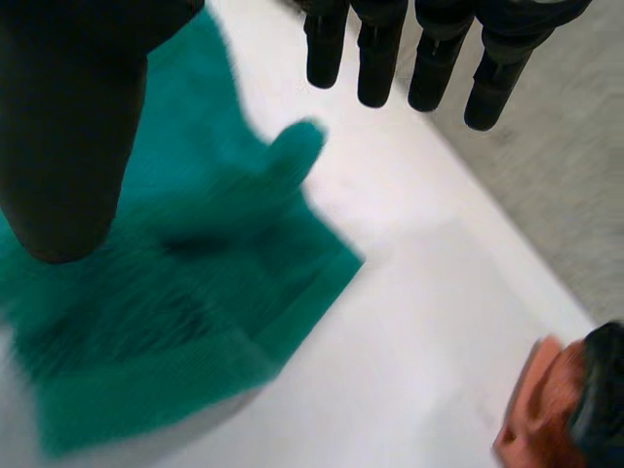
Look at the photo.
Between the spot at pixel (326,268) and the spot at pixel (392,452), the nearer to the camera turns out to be the spot at pixel (392,452).
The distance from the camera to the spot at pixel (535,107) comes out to 54.8 centimetres.
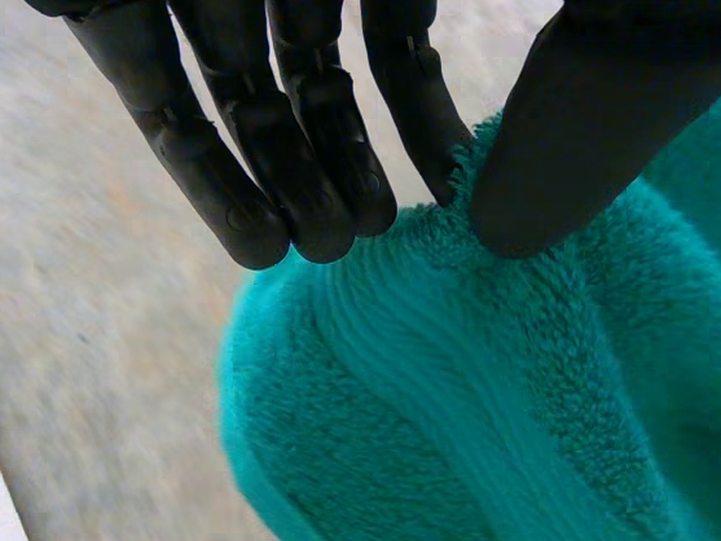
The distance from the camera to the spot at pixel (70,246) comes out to 59.3 centimetres.
